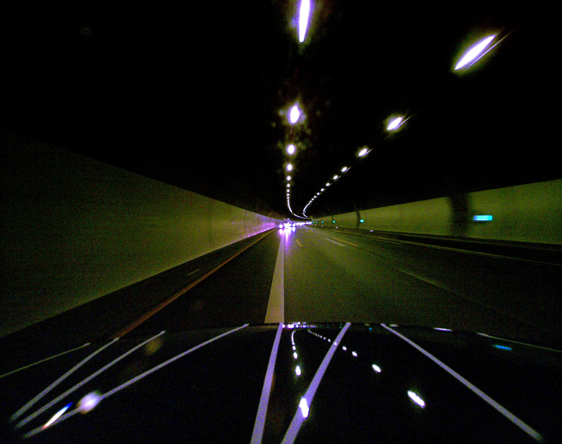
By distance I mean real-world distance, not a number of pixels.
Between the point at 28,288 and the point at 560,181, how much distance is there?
17629 millimetres

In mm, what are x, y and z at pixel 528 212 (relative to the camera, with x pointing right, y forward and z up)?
(12641, 10118, 621)

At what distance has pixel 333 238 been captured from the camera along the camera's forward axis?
19.5m

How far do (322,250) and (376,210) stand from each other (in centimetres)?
1852

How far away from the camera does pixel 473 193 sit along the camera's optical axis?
501 inches

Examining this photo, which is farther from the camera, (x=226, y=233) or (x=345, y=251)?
(x=226, y=233)

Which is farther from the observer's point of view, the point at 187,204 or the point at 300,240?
the point at 300,240

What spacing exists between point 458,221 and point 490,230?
239 centimetres

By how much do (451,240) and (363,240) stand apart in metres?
5.99

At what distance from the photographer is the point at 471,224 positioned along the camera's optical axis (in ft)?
43.4

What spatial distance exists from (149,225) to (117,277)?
189 centimetres

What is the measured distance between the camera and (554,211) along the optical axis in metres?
9.17

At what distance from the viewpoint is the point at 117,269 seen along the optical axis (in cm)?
493

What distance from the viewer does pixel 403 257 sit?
887 centimetres

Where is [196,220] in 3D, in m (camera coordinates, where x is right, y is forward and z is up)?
(-4.17, 9.55, 0.18)

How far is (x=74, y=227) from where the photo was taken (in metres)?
4.02

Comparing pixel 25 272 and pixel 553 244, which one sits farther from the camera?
pixel 553 244

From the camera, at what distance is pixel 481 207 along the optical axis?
12.5 metres

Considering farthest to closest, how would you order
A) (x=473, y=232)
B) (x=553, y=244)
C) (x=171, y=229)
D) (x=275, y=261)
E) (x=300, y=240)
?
(x=300, y=240) > (x=473, y=232) > (x=553, y=244) > (x=275, y=261) > (x=171, y=229)

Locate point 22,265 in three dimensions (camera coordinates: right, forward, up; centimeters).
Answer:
(-421, 320, -67)

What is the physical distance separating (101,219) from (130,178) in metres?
1.26

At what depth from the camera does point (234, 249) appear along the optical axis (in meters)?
12.3

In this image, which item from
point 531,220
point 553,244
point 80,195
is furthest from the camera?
point 531,220
